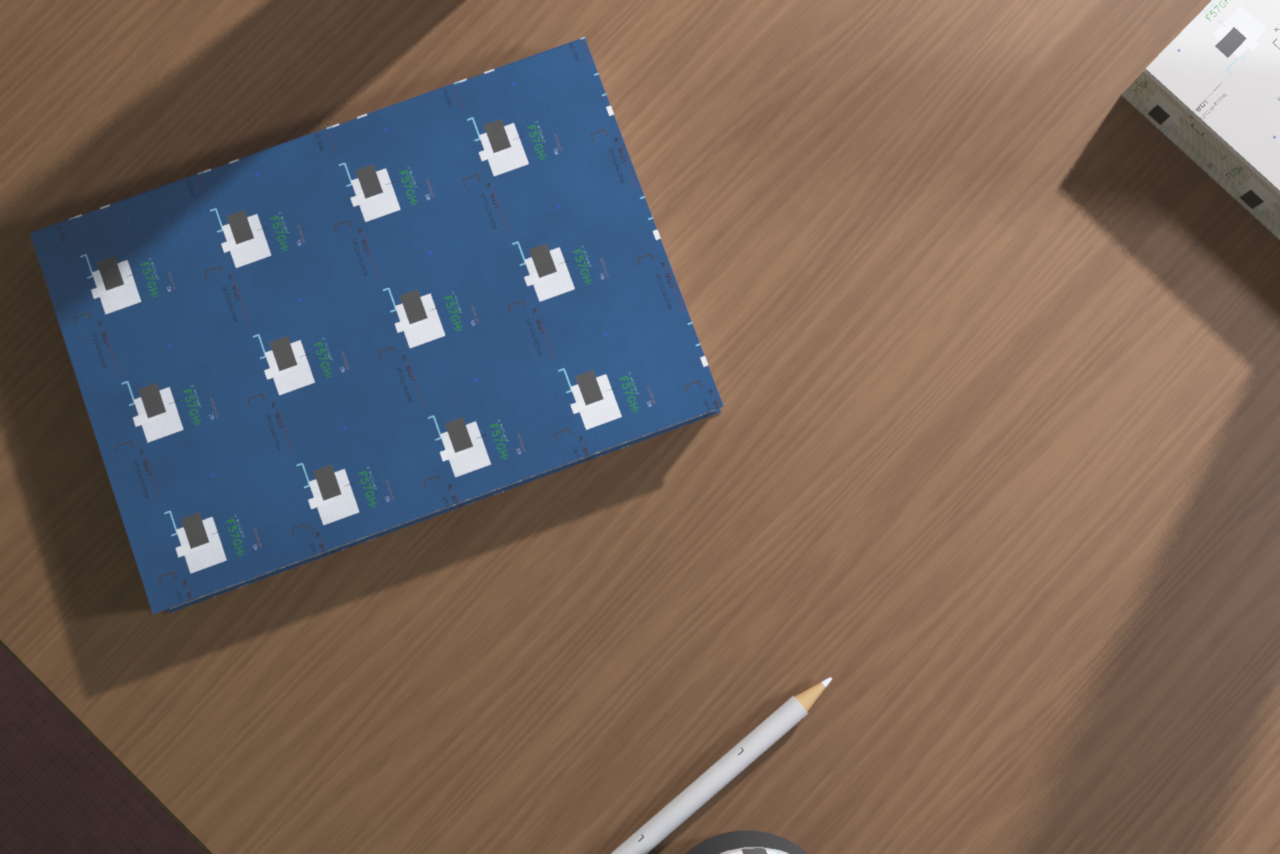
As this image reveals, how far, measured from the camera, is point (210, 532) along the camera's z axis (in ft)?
1.88

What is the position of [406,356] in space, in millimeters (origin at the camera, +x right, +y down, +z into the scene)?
(-94, -29, 580)

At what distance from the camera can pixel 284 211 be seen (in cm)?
58.7

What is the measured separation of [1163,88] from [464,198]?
288mm

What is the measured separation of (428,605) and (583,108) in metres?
0.21

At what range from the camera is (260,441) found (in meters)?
0.58

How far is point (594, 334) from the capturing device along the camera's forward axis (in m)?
0.58

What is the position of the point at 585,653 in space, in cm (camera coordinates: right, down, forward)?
(-2.2, 9.2, 58.5)

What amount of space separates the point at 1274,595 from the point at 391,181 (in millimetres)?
399

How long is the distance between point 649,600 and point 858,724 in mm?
98

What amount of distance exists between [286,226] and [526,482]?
143 mm

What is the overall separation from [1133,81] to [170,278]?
40.5cm

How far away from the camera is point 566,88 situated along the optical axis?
0.59 metres

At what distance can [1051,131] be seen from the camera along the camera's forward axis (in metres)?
0.61

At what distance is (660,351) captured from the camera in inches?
22.83

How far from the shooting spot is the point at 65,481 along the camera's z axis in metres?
0.59

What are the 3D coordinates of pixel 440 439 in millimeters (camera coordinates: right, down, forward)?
(-80, 5, 576)

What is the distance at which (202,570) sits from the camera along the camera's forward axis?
1.871 ft
